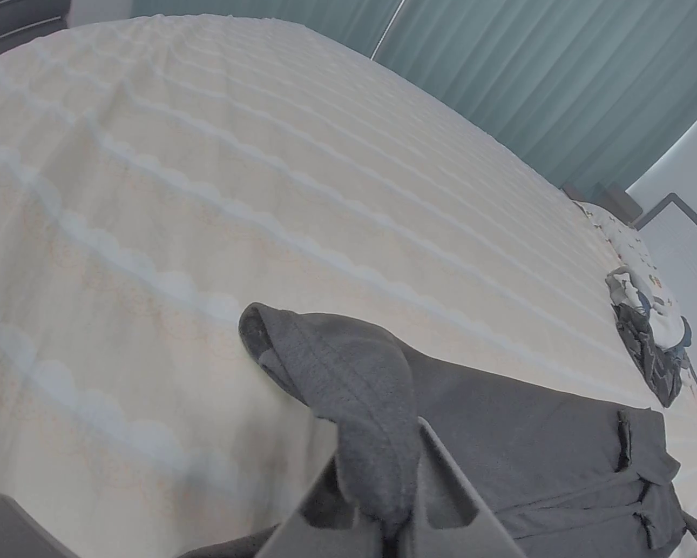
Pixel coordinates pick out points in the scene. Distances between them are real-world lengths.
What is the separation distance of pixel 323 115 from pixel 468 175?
297 mm

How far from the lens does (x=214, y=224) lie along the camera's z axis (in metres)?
0.182

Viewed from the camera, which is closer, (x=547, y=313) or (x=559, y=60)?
(x=547, y=313)

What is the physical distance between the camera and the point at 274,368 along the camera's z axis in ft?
0.438

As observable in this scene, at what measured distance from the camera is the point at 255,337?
5.64 inches

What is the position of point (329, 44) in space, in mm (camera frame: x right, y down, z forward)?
(-92, -803, 794)

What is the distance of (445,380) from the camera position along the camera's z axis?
0.167 m

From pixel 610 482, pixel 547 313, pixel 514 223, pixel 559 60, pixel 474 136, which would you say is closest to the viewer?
pixel 610 482

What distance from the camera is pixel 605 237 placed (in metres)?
0.886

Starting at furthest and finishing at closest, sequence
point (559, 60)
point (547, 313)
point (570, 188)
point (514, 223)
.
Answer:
point (570, 188) → point (559, 60) → point (514, 223) → point (547, 313)

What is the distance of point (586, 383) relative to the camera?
0.253 meters

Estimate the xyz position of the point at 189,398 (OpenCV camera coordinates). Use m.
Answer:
(-0.075, 0.055, 0.117)

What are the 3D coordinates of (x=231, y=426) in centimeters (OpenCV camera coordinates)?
(-5.5, 6.7, 11.7)

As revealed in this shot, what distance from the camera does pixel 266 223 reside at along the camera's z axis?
7.99 inches

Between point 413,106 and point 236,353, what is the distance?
74.9cm

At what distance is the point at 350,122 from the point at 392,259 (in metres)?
0.265

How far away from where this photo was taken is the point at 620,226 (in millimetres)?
931

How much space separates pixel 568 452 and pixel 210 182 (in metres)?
0.358

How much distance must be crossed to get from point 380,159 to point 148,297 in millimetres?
308

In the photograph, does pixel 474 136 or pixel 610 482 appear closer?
pixel 610 482

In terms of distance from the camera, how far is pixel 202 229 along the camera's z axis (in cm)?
17.6

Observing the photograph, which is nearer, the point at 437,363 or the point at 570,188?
the point at 437,363
